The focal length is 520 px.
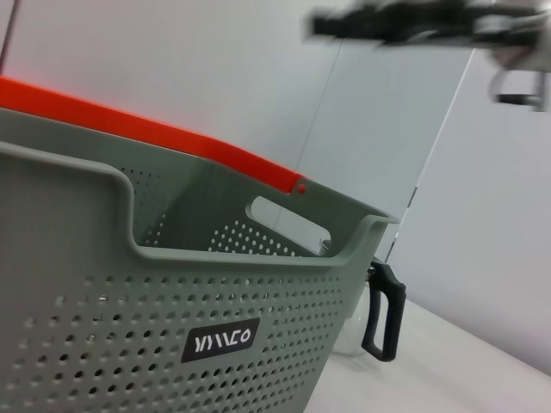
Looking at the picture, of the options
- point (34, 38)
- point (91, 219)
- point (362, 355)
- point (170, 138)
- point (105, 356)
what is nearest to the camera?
point (91, 219)

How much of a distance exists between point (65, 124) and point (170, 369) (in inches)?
10.43

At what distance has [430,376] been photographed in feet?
2.181

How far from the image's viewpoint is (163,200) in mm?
558

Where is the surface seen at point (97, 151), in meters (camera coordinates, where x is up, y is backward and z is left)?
(0.055, -0.491, 0.160)

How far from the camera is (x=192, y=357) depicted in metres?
0.303

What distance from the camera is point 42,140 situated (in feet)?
1.488

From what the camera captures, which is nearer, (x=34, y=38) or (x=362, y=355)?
(x=34, y=38)

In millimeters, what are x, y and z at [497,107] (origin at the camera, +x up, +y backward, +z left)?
(181, -936, -403)

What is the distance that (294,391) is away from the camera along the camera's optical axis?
415mm

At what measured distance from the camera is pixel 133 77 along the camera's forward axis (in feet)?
1.653

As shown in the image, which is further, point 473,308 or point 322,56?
point 473,308

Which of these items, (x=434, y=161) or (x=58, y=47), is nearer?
(x=58, y=47)

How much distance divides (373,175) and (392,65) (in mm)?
184

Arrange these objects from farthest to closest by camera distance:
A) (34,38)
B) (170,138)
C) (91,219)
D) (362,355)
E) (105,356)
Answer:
(362,355) → (170,138) → (34,38) → (105,356) → (91,219)

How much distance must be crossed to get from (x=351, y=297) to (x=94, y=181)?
26.4 cm

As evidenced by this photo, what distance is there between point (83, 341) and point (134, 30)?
332 mm

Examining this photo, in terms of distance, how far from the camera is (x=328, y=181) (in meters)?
0.805

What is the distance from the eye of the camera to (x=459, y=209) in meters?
0.963

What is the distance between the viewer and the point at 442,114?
994mm

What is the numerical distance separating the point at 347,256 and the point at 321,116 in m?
0.395

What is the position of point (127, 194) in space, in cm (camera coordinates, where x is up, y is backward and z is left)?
(0.7, -22.9, 6.2)

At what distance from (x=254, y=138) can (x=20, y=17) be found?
303 millimetres
